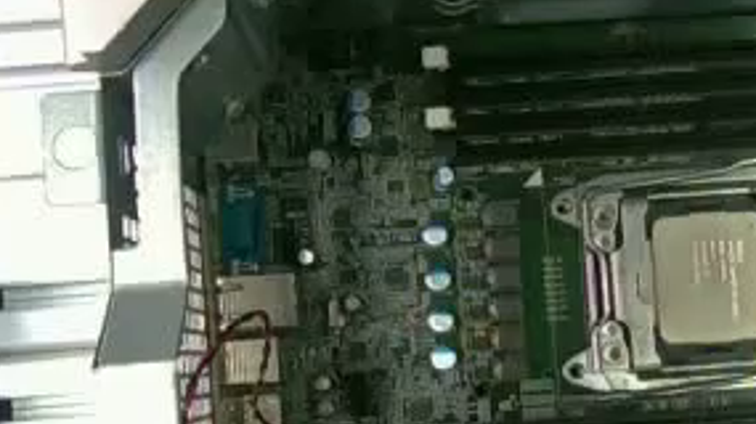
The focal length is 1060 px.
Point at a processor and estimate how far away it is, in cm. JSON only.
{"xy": [698, 274], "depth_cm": 35.2}
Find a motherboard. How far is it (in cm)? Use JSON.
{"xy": [359, 382], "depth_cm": 35.3}
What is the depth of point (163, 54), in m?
0.22
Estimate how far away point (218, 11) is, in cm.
22.4
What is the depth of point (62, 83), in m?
0.38
